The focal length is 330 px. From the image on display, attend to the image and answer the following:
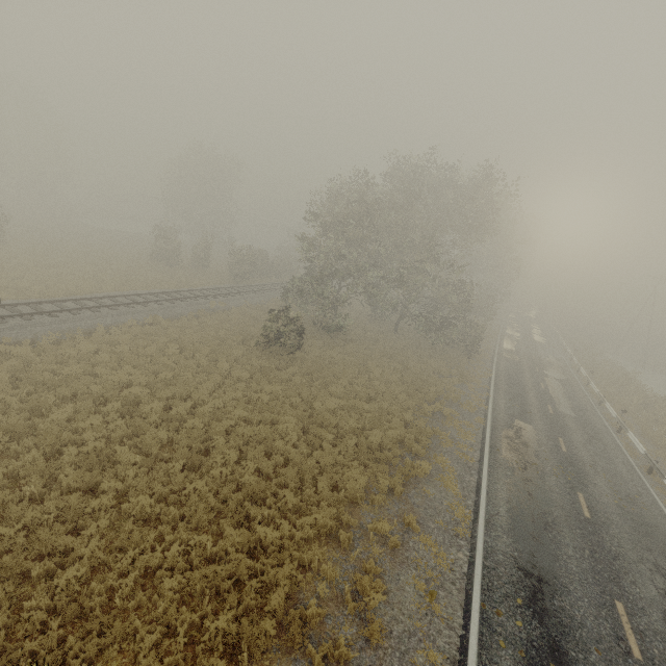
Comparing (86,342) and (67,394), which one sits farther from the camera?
(86,342)

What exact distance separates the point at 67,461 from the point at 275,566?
263 inches

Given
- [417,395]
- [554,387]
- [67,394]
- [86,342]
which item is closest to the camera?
[67,394]

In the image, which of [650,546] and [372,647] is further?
[650,546]

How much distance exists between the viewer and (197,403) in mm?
13844

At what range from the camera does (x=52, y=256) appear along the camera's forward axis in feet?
94.7

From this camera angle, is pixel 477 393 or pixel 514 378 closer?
pixel 477 393

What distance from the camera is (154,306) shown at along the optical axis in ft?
72.4

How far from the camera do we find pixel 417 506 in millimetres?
11242

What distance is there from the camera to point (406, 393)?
19.0 meters

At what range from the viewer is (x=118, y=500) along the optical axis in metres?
9.10

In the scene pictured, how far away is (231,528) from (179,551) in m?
1.22

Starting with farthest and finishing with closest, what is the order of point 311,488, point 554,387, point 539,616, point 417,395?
point 554,387, point 417,395, point 311,488, point 539,616

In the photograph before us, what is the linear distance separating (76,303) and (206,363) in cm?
940

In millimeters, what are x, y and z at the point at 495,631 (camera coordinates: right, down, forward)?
(3807, 6970, 7785)

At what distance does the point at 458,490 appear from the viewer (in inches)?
491

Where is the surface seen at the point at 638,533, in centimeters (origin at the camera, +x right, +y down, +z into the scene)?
(1119, 734, 1220)

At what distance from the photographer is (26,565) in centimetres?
697

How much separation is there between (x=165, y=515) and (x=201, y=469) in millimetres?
1840
